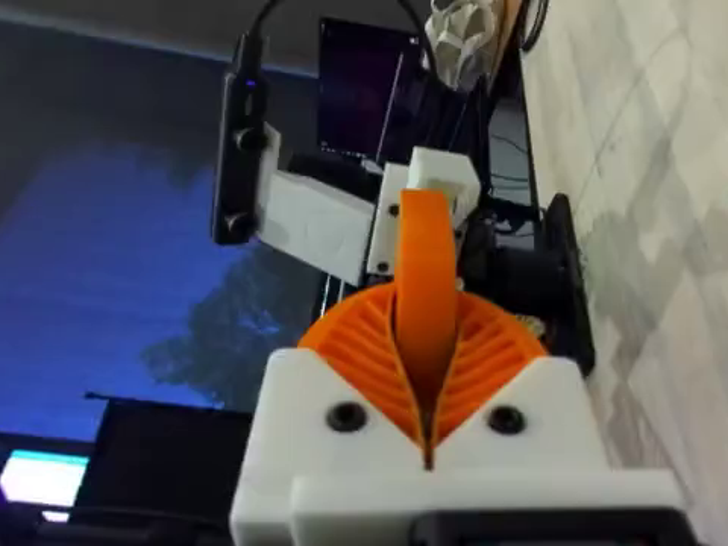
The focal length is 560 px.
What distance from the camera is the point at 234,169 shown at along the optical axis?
396 mm

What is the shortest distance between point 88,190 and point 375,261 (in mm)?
2706

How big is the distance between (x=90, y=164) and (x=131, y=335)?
90.3cm

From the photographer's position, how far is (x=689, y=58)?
14.31 inches

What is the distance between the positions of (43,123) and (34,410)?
4.571 feet

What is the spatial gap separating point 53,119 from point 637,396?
3.12 metres

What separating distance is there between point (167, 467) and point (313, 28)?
2227 millimetres

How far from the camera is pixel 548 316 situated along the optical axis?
49.8 centimetres

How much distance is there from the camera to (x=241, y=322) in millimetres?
2541

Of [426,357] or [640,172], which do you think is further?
[640,172]

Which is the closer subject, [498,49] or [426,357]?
[426,357]

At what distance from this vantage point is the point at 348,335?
14.7 cm

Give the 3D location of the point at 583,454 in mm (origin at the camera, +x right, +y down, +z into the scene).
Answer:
(44, 36, 107)

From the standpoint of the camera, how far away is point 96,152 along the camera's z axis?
279.9 centimetres

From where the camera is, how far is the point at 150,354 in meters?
2.44

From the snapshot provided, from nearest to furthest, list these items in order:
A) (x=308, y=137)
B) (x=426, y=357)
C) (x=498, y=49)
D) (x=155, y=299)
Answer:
(x=426, y=357)
(x=498, y=49)
(x=155, y=299)
(x=308, y=137)

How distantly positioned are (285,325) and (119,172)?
43.75 inches

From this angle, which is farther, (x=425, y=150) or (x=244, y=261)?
(x=244, y=261)

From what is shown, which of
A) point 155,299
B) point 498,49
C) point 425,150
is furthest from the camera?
point 155,299

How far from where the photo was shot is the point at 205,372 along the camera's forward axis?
7.974ft

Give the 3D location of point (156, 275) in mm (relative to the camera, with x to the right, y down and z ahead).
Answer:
(-921, 10, 2582)

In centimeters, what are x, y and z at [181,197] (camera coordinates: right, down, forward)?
(-87.4, -36.3, 275.9)

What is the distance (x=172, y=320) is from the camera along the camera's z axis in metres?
2.50
